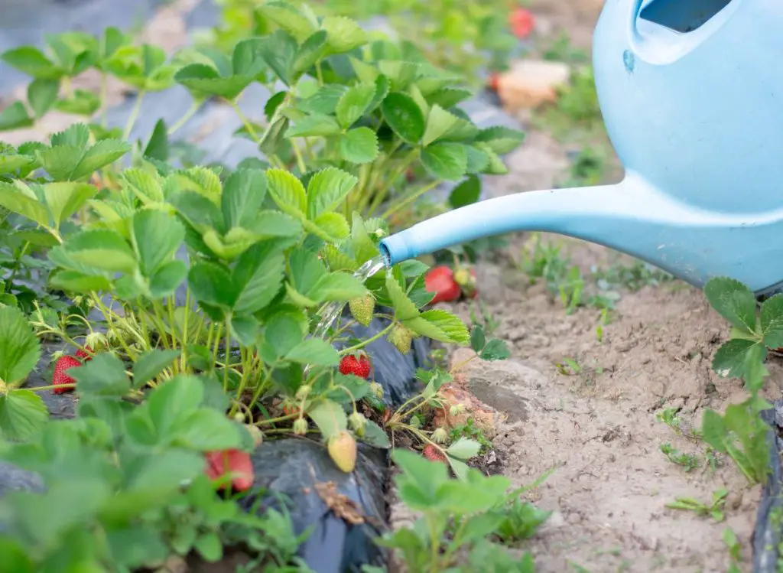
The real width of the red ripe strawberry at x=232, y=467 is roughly 1.1 in.
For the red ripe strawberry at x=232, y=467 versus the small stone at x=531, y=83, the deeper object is the small stone.
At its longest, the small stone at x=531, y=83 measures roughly 4.1 in.
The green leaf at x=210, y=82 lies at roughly 47.4 in from the camera.
